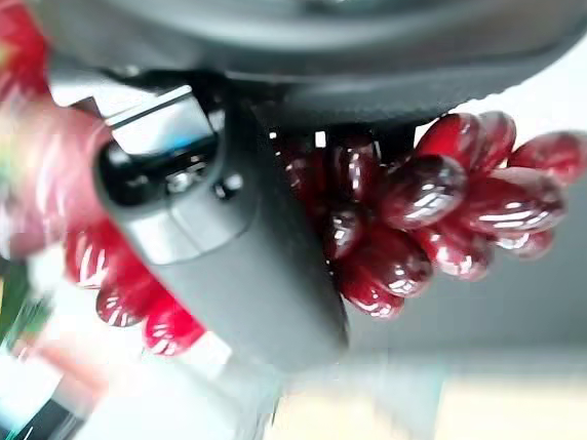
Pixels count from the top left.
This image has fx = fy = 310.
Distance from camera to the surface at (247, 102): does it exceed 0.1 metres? No.
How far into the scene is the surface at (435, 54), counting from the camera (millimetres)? Around 49 millimetres.
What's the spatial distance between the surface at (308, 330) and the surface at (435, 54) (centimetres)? ~6.6 centimetres
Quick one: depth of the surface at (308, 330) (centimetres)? It's 8.0 centimetres away.
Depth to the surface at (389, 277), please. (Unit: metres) Maybe 0.094 metres.
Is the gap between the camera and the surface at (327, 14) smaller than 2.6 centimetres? No.
